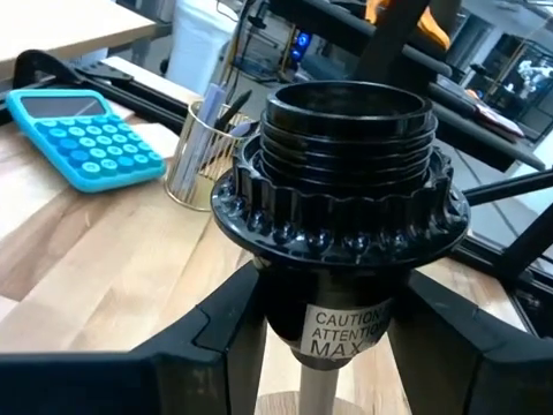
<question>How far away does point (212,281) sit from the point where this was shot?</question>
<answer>Roughly 14.1 inches.</answer>
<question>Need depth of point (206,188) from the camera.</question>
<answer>Roughly 17.2 inches.</answer>
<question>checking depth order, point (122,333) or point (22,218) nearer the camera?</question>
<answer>Point (122,333).</answer>
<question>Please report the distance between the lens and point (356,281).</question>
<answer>Roughly 3.1 inches.</answer>
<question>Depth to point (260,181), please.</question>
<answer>Roughly 3.1 inches.</answer>
